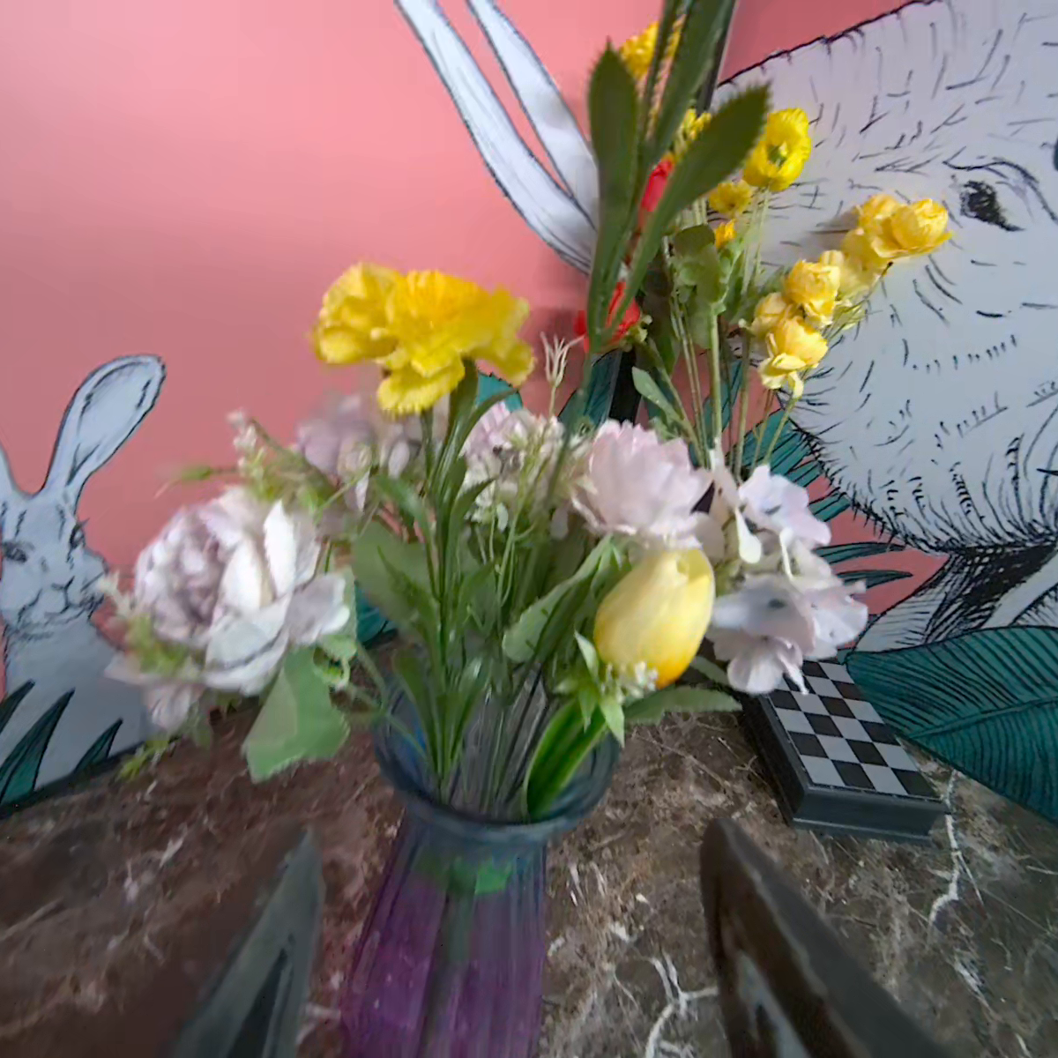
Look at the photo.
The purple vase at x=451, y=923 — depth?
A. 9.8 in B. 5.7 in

A.

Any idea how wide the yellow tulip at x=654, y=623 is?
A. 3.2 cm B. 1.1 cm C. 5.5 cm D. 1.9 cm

A.

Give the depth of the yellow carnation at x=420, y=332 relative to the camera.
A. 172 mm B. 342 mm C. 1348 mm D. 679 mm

A.

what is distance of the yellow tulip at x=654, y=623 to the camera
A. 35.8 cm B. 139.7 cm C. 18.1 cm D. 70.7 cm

C.

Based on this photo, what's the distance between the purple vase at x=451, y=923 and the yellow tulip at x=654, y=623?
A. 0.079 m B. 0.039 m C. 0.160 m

C.

